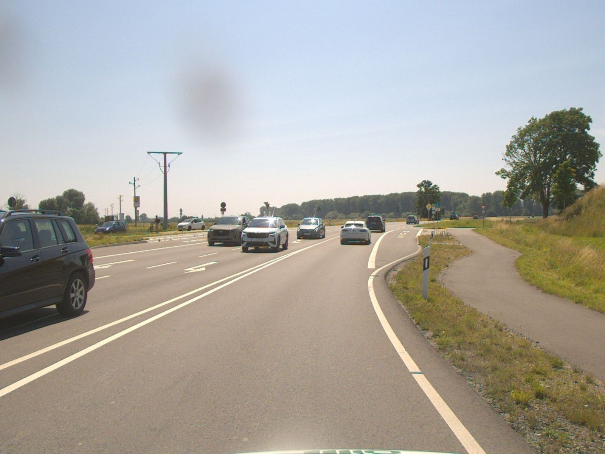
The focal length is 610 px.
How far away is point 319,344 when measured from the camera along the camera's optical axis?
7880mm

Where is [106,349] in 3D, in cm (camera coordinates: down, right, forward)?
(143, -239, 752)

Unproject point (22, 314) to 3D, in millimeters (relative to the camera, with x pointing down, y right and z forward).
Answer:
(1169, -3938, 8721)

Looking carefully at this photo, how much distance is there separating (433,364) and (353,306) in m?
4.56

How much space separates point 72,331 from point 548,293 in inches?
451

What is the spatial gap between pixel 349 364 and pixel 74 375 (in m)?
2.87

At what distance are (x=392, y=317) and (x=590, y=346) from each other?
3.01 metres

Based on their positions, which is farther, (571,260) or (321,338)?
(571,260)

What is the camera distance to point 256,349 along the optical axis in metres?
7.52

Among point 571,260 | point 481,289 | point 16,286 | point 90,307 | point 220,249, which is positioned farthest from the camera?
point 220,249

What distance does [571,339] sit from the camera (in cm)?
913

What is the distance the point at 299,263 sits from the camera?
75.3ft

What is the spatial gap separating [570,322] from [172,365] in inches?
286

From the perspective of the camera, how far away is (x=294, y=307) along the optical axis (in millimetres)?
11200

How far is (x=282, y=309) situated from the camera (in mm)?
10924

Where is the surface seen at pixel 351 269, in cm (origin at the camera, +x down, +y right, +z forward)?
(132, 159, 2004)

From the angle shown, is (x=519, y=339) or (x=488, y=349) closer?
(x=488, y=349)

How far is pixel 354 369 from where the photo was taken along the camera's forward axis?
650cm

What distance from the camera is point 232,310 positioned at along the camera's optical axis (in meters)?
10.9

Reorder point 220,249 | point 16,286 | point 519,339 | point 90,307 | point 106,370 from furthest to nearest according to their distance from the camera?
point 220,249 > point 90,307 > point 519,339 > point 16,286 > point 106,370

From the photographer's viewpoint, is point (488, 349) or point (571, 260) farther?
point (571, 260)

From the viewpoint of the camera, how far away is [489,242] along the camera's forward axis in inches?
1688

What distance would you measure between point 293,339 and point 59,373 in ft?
9.83
